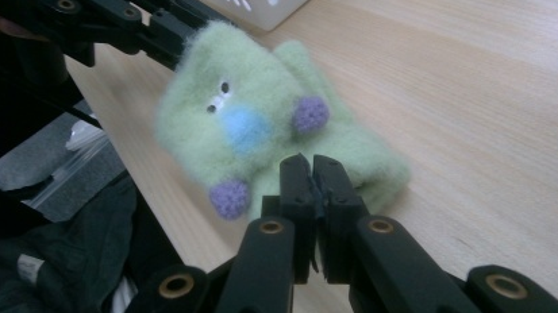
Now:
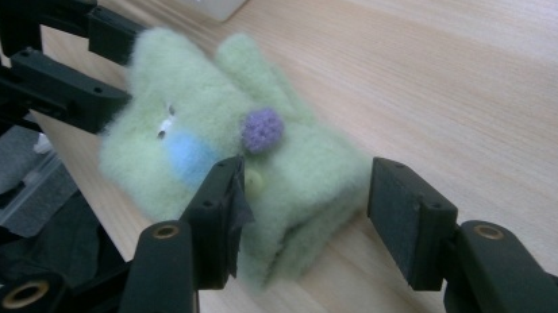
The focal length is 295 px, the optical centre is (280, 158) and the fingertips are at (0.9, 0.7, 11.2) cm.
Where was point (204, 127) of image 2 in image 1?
[261, 102]
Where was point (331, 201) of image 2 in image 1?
[363, 180]
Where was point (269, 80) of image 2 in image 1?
[314, 82]
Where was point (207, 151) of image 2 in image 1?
[260, 123]
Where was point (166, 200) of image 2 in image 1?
[214, 164]
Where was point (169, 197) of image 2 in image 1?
[217, 161]
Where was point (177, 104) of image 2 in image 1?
[238, 81]
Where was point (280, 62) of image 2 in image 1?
[322, 69]
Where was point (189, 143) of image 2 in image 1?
[245, 115]
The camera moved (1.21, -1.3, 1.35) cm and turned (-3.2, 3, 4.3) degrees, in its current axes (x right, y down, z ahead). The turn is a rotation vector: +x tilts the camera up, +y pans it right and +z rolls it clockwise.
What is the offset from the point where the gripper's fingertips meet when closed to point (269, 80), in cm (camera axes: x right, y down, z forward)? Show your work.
Same point in image 1: (314, 82)
Lens distortion: small
Without the rotation = (314, 82) rotated by (3.2, -3, -4.3) degrees = (292, 63)
Disparity in x = 292 − 269 = 23 px
Pixels from centre = 292 − 280 = 12 px
Depth = (focal length × move right − pixels from centre × move ahead) ÷ disparity = (295 × 1.21 − 12 × 1.35) ÷ 23 = (356.95 − 16.2) ÷ 23 = 340.75 ÷ 23 = 14.8 cm
Right of the camera = (x − centre x) × depth ÷ focal length = (269 − 280) × 14.8 ÷ 295 = -0.6 cm
Down from the camera = (y − centre y) × depth ÷ focal length = (80 − 158) × 14.8 ÷ 295 = -3.9 cm
From the fingertips = (right, down, depth) − fingertips = (-0.6, -3.9, 14.8) − (0.9, 0.7, 11.2) = (-1.5, -4.6, 3.6) cm
Would closing now pinch that exact spot? no
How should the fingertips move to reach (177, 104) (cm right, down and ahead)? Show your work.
Same point in image 1: (238, 81)
Lens distortion: small
Without the rotation = (238, 81) rotated by (3.2, -3, -4.3) degrees = (215, 66)
Disparity in x = 215 − 177 = 38 px
Pixels from centre = 215 − 280 = -65 px
Depth = (focal length × move right − pixels from centre × move ahead) ÷ disparity = (295 × 1.21 − (-65) × 1.35) ÷ 38 = (356.95 − (-87.75)) ÷ 38 = 444.7 ÷ 38 = 11.7 cm
Right of the camera = (x − centre x) × depth ÷ focal length = (177 − 280) × 11.7 ÷ 295 = -4.1 cm
Down from the camera = (y − centre y) × depth ÷ focal length = (104 − 158) × 11.7 ÷ 295 = -2.1 cm
From the fingertips = (right, down, depth) − fingertips = (-4.1, -2.1, 11.7) − (0.9, 0.7, 11.2) = (-5.0, -2.8, 0.5) cm
Would closing now pinch that exact spot? no
